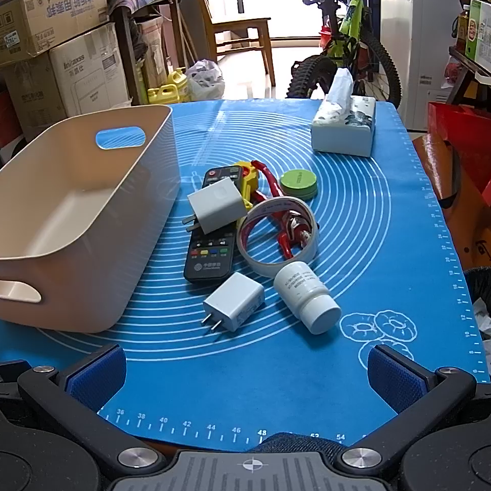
Q1. Should the robot plan a wider path for the small white charger seen at 233,302 than for the empty beige bin seen at 92,188? Answer in JSON.
A1. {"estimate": "no"}

Q2. Which would more easily pass through a narrow gap, the small white charger seen at 233,302 or the empty beige bin seen at 92,188? Answer in JSON.
A2. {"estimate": "the small white charger"}

Q3. Rotate the picture 90 degrees anticlockwise: which edge, top or bottom, is the tissue box seen at 343,128 now closer to? Answer in JSON.
A3. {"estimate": "top"}

Q4. Suppose a straight sweep across the picture passes the black remote and then the bicycle. Does it end on the right or left side? Answer in JSON.
A4. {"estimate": "right"}

Q5. Counting pixel rows from the top of the image, which of the bicycle or the black remote has the higher row index? Answer in JSON.
A5. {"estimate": "the black remote"}

Q6. If I nudge the bicycle closer to the black remote, which way does it travel in the photo, left or right? Answer in JSON.
A6. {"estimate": "left"}

